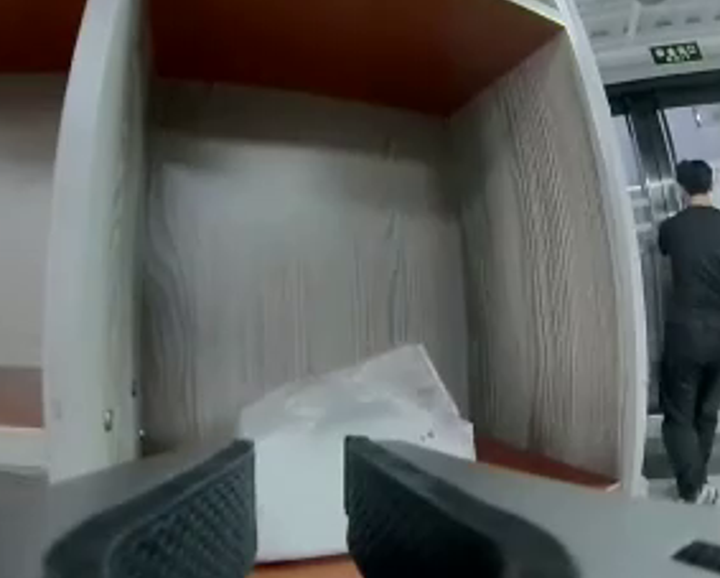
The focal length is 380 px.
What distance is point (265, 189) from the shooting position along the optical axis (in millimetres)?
249

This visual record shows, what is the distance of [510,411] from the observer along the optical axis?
0.270 m

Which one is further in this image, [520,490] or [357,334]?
[357,334]

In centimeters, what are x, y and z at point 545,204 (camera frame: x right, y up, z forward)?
(12.1, 5.2, 23.8)

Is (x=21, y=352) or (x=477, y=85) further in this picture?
(x=477, y=85)

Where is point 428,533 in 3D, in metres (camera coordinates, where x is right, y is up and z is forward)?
(0.015, -0.050, 0.073)

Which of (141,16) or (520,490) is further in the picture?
(141,16)

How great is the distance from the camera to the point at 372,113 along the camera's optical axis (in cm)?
28.8

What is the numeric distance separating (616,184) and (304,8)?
0.198 m

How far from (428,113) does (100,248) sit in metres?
0.282

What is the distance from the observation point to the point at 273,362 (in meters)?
0.244

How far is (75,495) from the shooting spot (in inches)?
2.57

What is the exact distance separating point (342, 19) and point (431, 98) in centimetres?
11.4

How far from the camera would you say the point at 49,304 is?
0.281 feet

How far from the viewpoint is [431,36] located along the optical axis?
21.1 centimetres

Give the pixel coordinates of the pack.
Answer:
(352,426)

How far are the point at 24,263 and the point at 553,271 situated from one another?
332 millimetres

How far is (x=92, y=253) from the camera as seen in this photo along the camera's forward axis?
100mm
